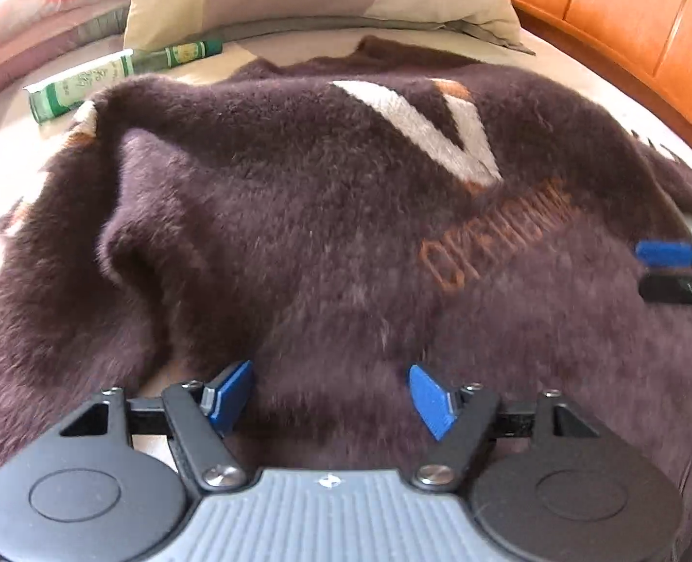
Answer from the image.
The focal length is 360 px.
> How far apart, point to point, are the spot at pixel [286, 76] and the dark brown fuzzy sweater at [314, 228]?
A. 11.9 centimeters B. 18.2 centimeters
B. 18.2 centimeters
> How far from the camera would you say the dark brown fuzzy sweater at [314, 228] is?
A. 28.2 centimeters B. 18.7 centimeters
B. 18.7 centimeters
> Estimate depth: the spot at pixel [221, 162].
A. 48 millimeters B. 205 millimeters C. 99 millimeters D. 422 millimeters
B. 205 millimeters
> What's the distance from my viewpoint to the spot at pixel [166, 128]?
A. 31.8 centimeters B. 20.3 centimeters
B. 20.3 centimeters
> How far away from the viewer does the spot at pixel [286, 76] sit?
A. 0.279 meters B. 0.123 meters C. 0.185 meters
A. 0.279 meters
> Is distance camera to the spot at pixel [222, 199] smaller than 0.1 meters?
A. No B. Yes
A. No
